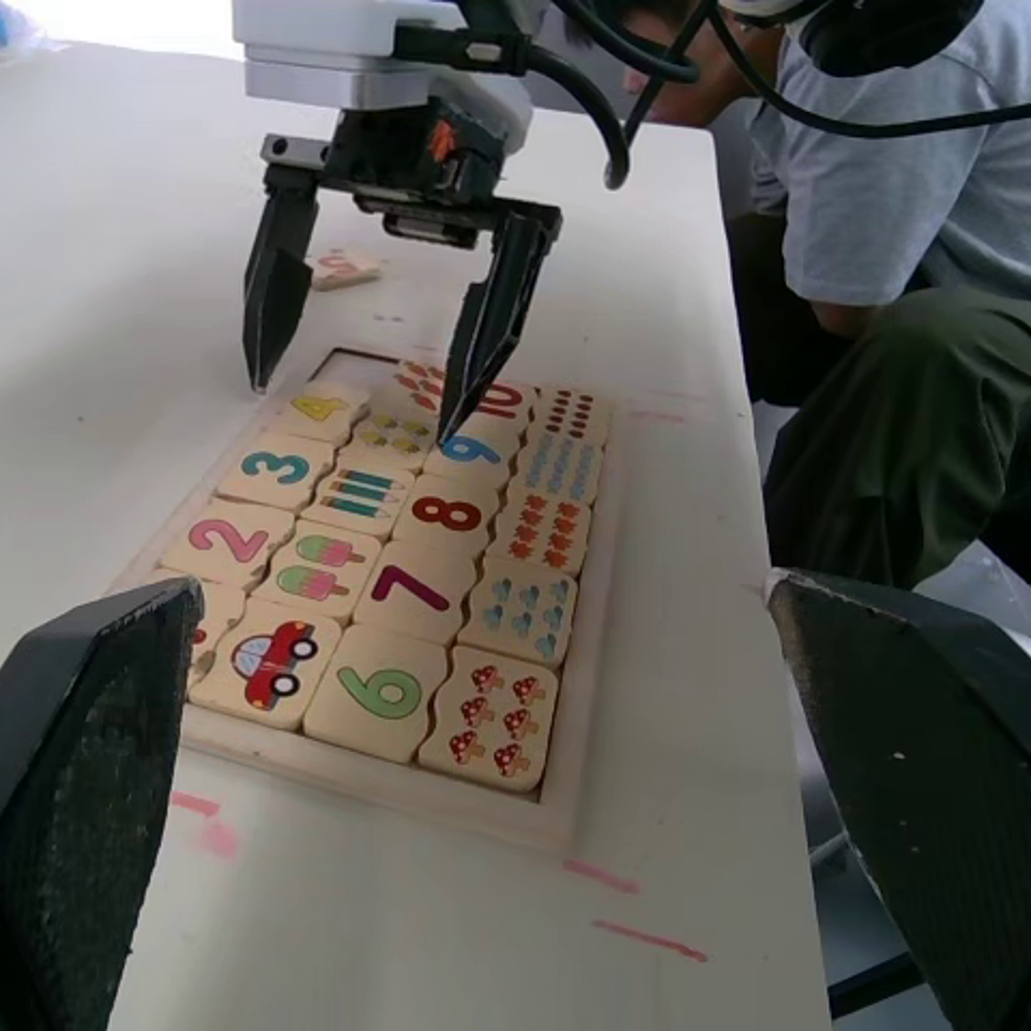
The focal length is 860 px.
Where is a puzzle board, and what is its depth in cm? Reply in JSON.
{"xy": [404, 664], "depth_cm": 21.5}
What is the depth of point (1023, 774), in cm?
6.2
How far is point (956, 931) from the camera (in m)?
0.070
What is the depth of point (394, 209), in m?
0.298
